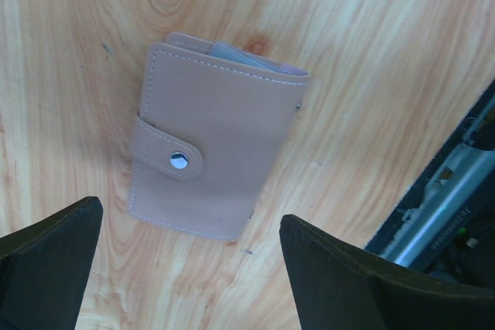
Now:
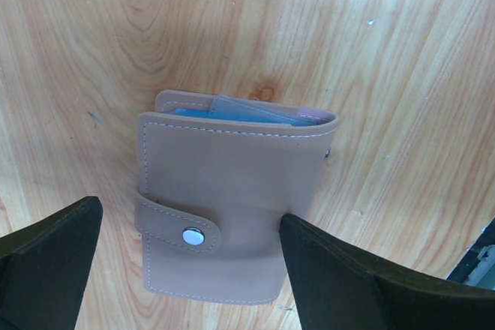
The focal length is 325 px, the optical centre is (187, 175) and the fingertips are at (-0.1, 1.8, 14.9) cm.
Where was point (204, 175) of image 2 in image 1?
[197, 106]
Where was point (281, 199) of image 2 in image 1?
[257, 139]
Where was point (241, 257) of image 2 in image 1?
[217, 189]
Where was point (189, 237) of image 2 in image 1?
[175, 161]
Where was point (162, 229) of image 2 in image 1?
[153, 152]
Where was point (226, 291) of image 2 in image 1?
[197, 223]
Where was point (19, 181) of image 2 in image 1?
[24, 104]
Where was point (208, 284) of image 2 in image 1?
[186, 212]
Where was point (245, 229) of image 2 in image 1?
[224, 161]
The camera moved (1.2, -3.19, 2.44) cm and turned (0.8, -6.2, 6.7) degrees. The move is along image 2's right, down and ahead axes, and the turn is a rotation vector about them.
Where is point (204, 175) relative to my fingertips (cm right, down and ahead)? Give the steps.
In image 1: (197, 106)
Lens distortion: small
Without the rotation = (197, 106) rotated by (-0.8, 6.2, -6.7) degrees = (224, 107)
Shift in y = 107 - 175 = -68 px
Pixels from centre = 107 - 175 = -68 px
Depth = (focal length * move down - pixels from centre * move ahead) / shift = (325 * (-3.19) - (-68) * 2.44) / (-68) = (-1036.75 - (-165.92)) / (-68) = -870.83 / (-68) = 12.8 cm
Right of the camera = (x - centre x) * depth / focal length = (204 - 187) * 12.8 / 325 = 0.7 cm
Down from the camera = (y - centre y) * depth / focal length = (175 - 175) * 12.8 / 325 = 0.0 cm
From the fingertips = (right, down, depth) - fingertips = (0.7, 0.0, 12.8) - (-0.1, 1.8, 14.9) = (0.8, -1.8, -2.1) cm
Would closing now pinch that exact spot? no
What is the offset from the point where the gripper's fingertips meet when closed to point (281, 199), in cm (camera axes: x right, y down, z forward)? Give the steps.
In image 1: (257, 139)
Lens distortion: small
Without the rotation = (257, 139) rotated by (-0.8, 6.2, -6.7) degrees = (290, 132)
Shift in y = 132 - 199 = -67 px
Pixels from centre = 132 - 175 = -43 px
Depth = (focal length * move down - pixels from centre * move ahead) / shift = (325 * (-3.19) - (-43) * 2.44) / (-67) = (-1036.75 - (-104.92)) / (-67) = -931.83 / (-67) = 13.9 cm
Right of the camera = (x - centre x) * depth / focal length = (281 - 187) * 13.9 / 325 = 4.0 cm
Down from the camera = (y - centre y) * depth / focal length = (199 - 175) * 13.9 / 325 = 1.0 cm
From the fingertips = (right, down, depth) - fingertips = (4.0, 1.0, 13.9) - (-0.1, 1.8, 14.9) = (4.1, -0.8, -1.0) cm
Would closing now pinch that exact spot? maybe
